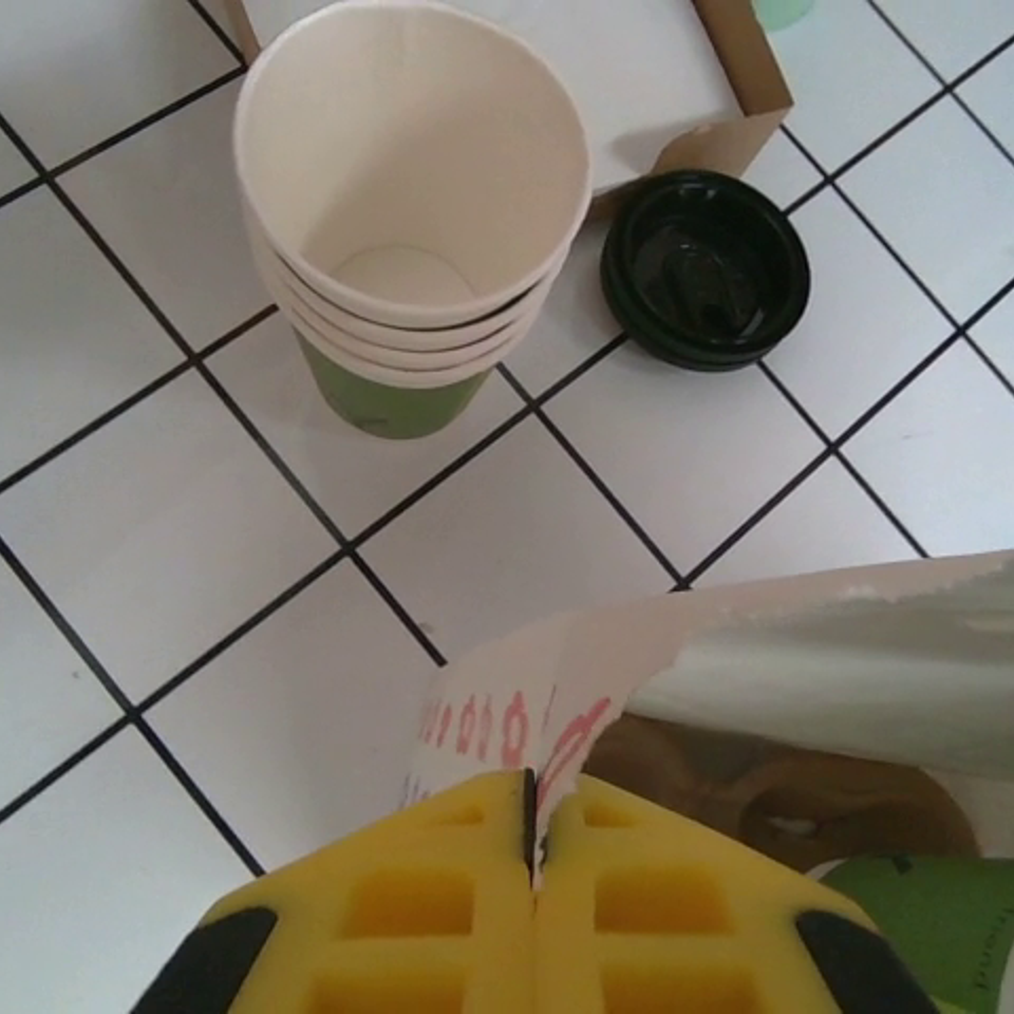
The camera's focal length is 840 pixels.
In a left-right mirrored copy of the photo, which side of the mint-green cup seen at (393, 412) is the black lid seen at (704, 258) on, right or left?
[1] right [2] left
2
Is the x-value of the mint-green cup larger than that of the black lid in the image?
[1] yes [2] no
2
